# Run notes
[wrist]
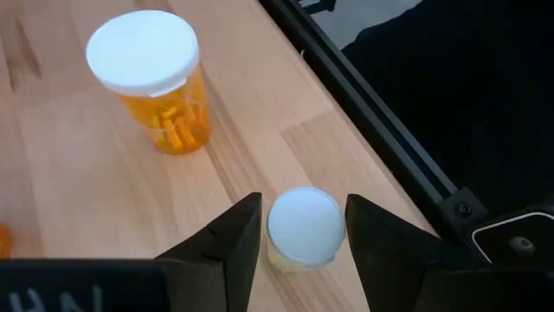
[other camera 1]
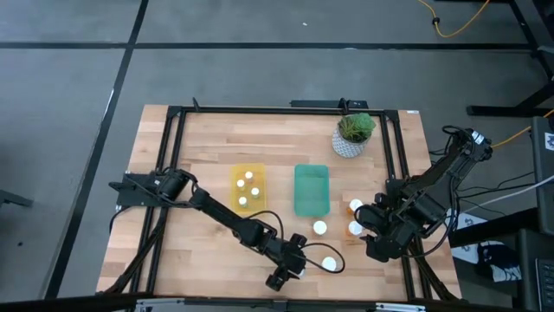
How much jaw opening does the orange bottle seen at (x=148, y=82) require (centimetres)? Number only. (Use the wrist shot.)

4.4

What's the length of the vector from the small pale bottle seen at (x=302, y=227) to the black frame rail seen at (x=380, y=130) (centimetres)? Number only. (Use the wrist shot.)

11.6

